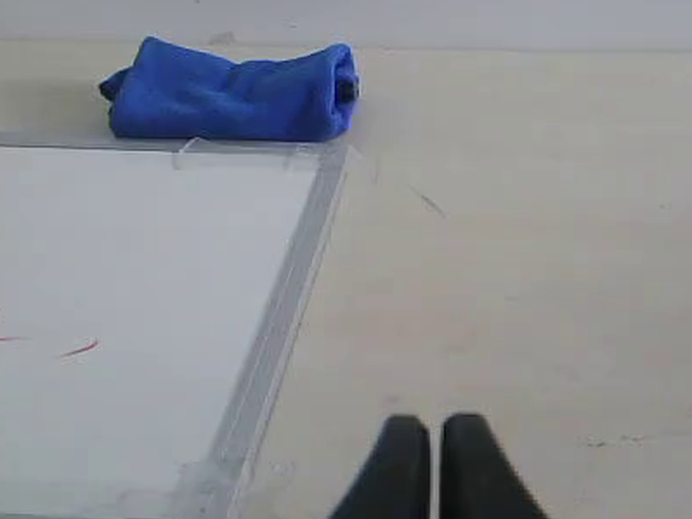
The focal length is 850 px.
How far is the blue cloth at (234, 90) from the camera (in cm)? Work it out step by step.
Actual size ≈ 16.4 cm
Endpoints: (99, 87), (358, 93)
Size in pixels = sqrt((358 - 99)^2 + (93 - 87)^2) = 259 px
Depth = focal length * actual size / size in pixels = 850 * 16.4 / 259 = 53.8 cm
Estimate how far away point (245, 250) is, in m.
0.450
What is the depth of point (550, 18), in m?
0.643
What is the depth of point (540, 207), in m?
0.486
